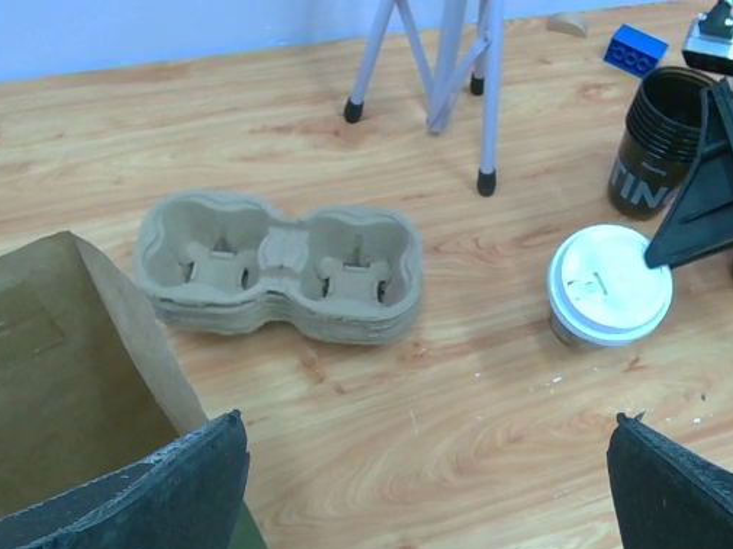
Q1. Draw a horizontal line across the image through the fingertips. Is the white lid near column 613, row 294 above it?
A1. yes

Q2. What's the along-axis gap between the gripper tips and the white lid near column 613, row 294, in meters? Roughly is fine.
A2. 0.23 meters

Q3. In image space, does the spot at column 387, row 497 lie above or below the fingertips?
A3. below

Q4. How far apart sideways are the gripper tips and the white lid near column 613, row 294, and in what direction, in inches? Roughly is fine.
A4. 5 inches right

